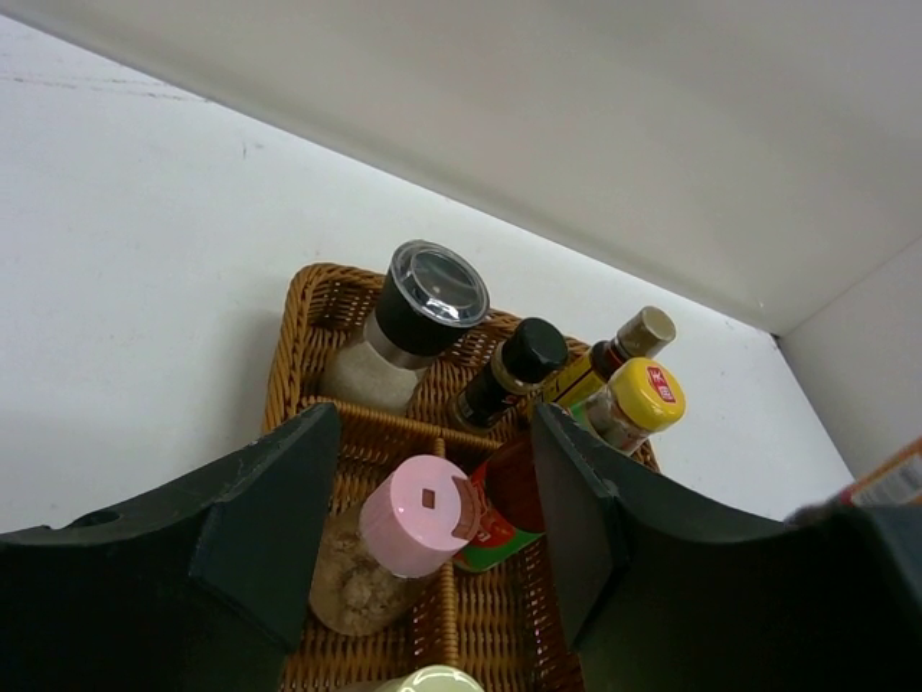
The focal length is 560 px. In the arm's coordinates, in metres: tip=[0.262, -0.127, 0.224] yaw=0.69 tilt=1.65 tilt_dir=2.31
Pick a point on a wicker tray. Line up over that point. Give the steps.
Wicker tray: pixel (491, 623)
Where the gripper would land: (238, 647)
Offset right in the image ≈ 0.145 m
Offset up in the image ≈ 0.033 m
Image right, in the arm's axes = (cos(yaw), sin(yaw)) = (cos(0.69), sin(0.69)) = (0.771, 0.637)
Image up, in the arm's axes = (-sin(yaw), cos(yaw)) = (-0.637, 0.771)
Move = offset right × image right + offset up × image up = 0.145 × (0.771, 0.637) + 0.033 × (-0.637, 0.771) = (0.091, 0.118) m
Goal = tip + move = (0.262, -0.127) + (0.091, 0.118) = (0.353, -0.009) m
Distance to move = √(0.091² + 0.118²) = 0.149 m
Lined up before moving (within 0.02 m)? 0.149 ≥ 0.02, so no
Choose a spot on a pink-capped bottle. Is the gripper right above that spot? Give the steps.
Pink-capped bottle: pixel (389, 544)
Where the gripper would land: (238, 647)
Offset right in the image ≈ 0.034 m
Offset up in the image ≈ 0.018 m
Image right, in the arm's axes = (cos(yaw), sin(yaw)) = (cos(0.69), sin(0.69)) = (0.771, 0.637)
Image up, in the arm's axes = (-sin(yaw), cos(yaw)) = (-0.637, 0.771)
Move = offset right × image right + offset up × image up = 0.034 × (0.771, 0.637) + 0.018 × (-0.637, 0.771) = (0.015, 0.036) m
Goal = tip + move = (0.262, -0.127) + (0.015, 0.036) = (0.277, -0.091) m
Distance to move = √(0.015² + 0.036²) = 0.039 m
Lined up (within 0.02 m)? 0.039 ≥ 0.02, so no
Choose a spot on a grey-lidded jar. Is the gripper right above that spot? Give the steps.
Grey-lidded jar: pixel (434, 296)
Where the gripper would land: (238, 647)
Offset right in the image ≈ 0.033 m
Offset up in the image ≈ 0.144 m
Image right, in the arm's axes = (cos(yaw), sin(yaw)) = (cos(0.69), sin(0.69)) = (0.771, 0.637)
Image up, in the arm's axes = (-sin(yaw), cos(yaw)) = (-0.637, 0.771)
Move = offset right × image right + offset up × image up = 0.033 × (0.771, 0.637) + 0.144 × (-0.637, 0.771) = (-0.066, 0.132) m
Goal = tip + move = (0.262, -0.127) + (-0.066, 0.132) = (0.196, 0.005) m
Distance to move = √((-0.066)² + 0.132²) = 0.148 m
Lined up (within 0.02 m)? 0.148 ≥ 0.02, so no
